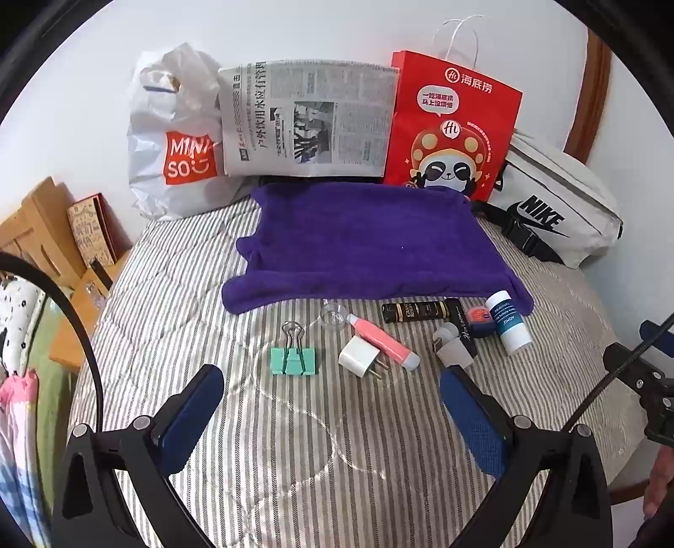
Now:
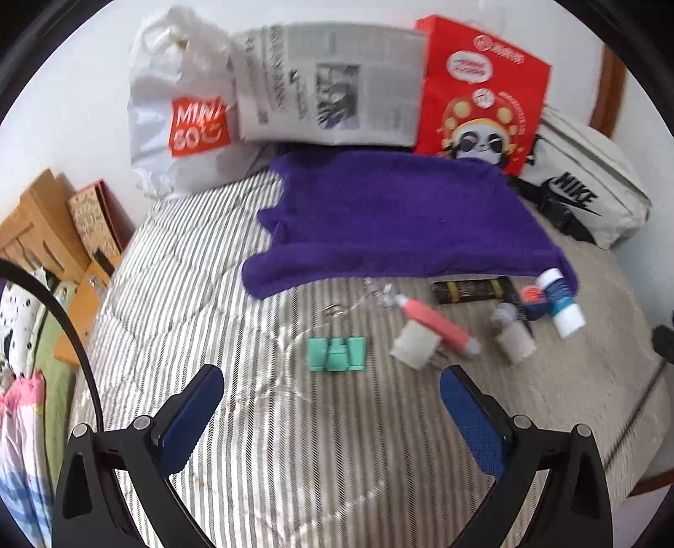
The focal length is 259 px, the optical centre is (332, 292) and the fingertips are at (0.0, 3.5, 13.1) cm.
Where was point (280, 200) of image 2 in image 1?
[257, 229]
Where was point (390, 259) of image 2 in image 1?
[352, 283]
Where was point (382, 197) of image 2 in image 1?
[349, 227]
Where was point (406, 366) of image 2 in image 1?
[351, 374]
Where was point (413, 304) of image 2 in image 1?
[362, 323]
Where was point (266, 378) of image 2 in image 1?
[238, 379]
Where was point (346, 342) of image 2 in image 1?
[301, 352]
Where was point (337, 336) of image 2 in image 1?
[293, 346]
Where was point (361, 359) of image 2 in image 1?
[313, 366]
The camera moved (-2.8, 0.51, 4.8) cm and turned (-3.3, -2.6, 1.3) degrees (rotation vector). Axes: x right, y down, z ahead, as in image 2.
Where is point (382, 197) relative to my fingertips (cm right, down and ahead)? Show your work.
Same point in image 1: (349, 227)
Lens distortion: too large to triangulate
Depth: about 31.9 cm
Right of the camera: about 6.6 cm
Down from the camera: about -12.3 cm
Offset = (right, down, depth) - fingertips = (6.6, -12.3, 31.9) - (0.0, 3.5, 13.1) = (6.6, -15.8, 18.8) cm
Between the fingers? no
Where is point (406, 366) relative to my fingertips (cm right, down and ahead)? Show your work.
Same point in image 1: (351, 374)
Lens distortion: too large to triangulate
Depth: about 19.7 cm
Right of the camera: about 6.0 cm
Down from the camera: about 6.0 cm
Offset = (right, down, depth) - fingertips = (6.0, 6.0, 19.7) - (0.0, 3.5, 13.1) = (6.0, 2.5, 6.6) cm
Between the fingers? no
